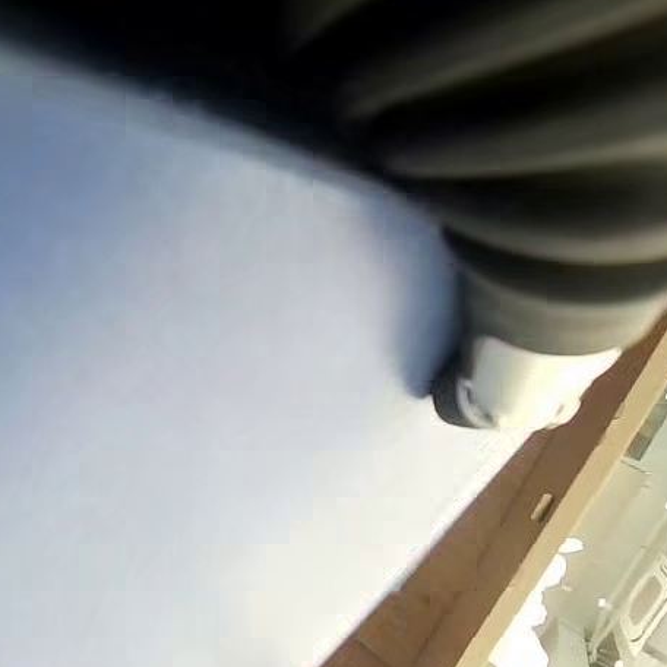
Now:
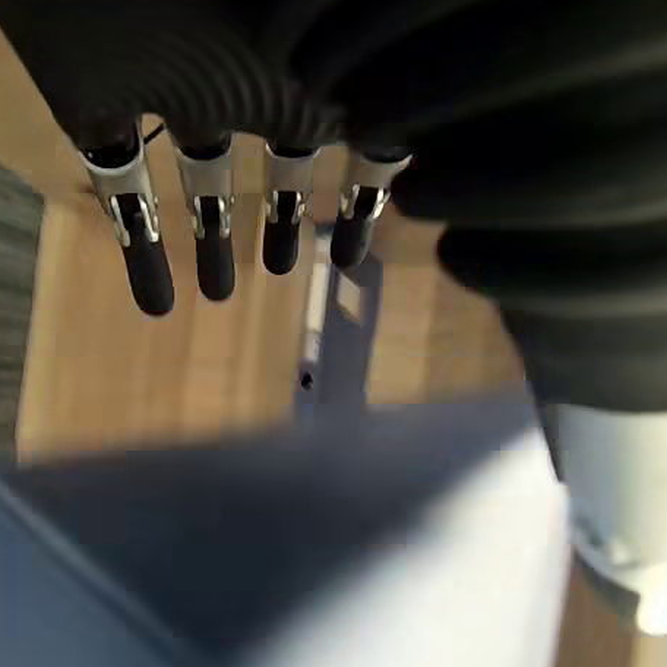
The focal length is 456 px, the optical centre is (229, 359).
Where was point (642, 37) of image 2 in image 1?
on the gripper
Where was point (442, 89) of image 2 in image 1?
on the gripper
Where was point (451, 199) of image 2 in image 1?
on the gripper
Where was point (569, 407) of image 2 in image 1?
moved
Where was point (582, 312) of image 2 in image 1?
on the gripper
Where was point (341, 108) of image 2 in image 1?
on the gripper
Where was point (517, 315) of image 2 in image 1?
on the gripper
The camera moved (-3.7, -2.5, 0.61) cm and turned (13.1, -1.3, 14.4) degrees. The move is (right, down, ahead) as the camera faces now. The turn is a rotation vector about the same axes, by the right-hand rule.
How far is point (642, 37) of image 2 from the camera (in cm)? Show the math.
In image 1: it moves with the camera, so can't triangulate
Depth ~ 4.0 cm
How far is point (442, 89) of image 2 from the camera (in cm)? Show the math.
In image 1: it moves with the camera, so can't triangulate
Depth ~ 5.2 cm
